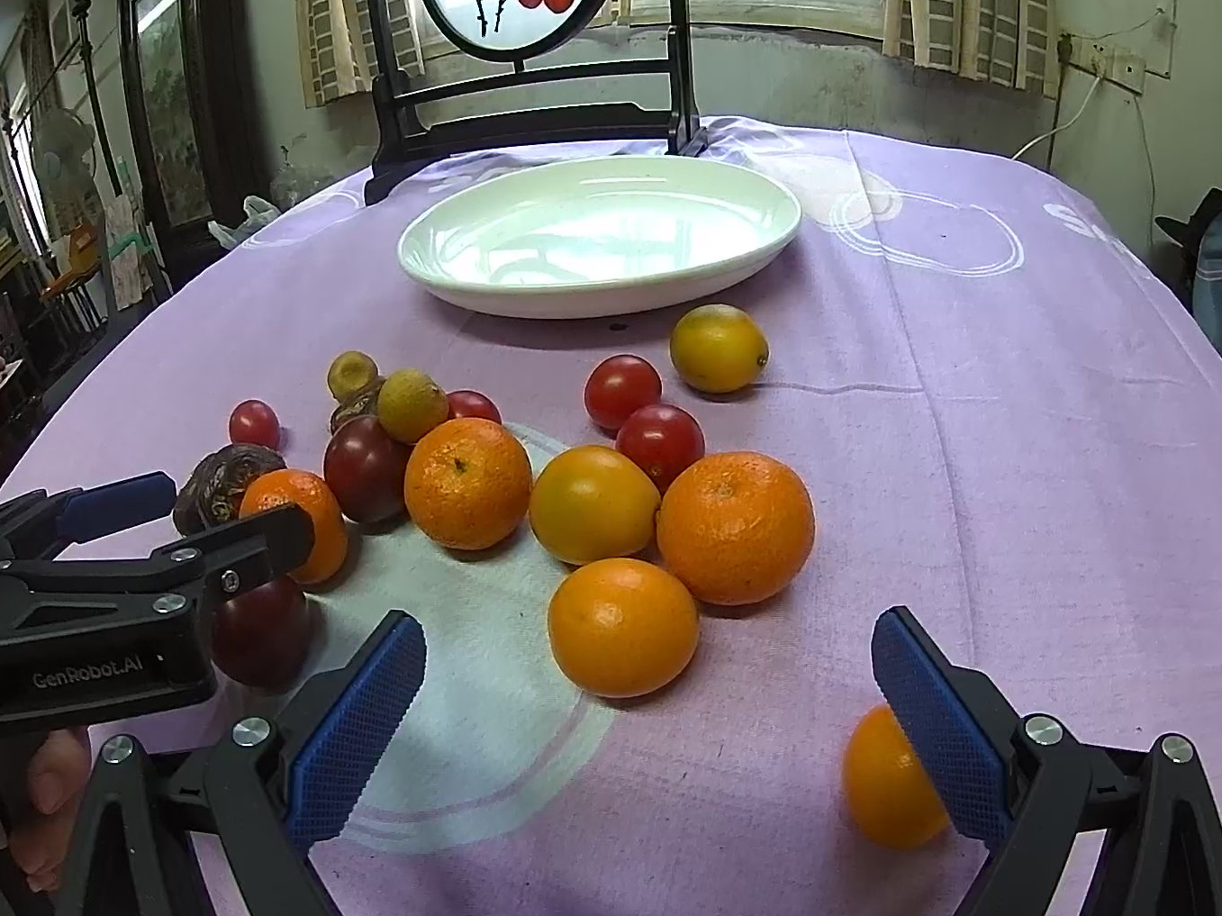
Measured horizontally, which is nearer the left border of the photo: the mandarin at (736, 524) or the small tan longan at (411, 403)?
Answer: the small tan longan
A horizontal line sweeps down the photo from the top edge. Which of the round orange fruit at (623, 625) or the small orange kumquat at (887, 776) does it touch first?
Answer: the round orange fruit
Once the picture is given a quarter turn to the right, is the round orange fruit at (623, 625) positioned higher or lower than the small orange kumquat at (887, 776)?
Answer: higher
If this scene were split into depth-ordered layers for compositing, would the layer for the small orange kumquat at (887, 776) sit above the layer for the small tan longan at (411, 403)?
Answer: yes
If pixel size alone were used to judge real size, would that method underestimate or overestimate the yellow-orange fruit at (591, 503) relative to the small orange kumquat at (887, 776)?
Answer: underestimate
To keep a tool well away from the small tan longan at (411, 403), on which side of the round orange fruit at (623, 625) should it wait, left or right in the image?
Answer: right
